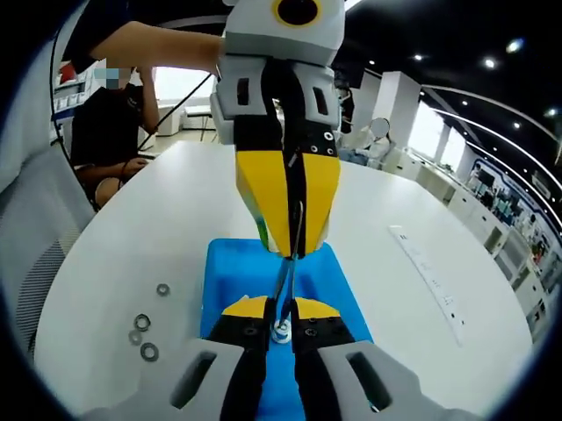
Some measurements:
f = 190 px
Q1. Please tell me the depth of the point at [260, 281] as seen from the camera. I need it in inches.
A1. 7.7 in.

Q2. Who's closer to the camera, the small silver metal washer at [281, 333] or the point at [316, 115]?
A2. The point at [316, 115].

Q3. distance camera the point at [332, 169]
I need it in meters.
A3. 0.086 m.

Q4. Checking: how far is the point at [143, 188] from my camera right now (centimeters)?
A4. 29.8 cm.

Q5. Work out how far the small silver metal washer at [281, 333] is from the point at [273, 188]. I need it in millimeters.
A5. 137 mm.

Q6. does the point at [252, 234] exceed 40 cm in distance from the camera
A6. No.

